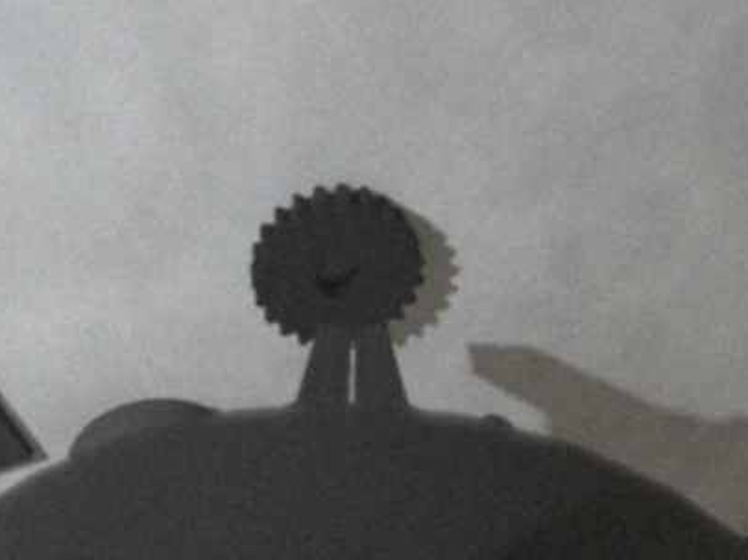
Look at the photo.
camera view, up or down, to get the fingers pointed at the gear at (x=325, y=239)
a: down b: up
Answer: b
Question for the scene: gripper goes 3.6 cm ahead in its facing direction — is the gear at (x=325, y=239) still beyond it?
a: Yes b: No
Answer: b
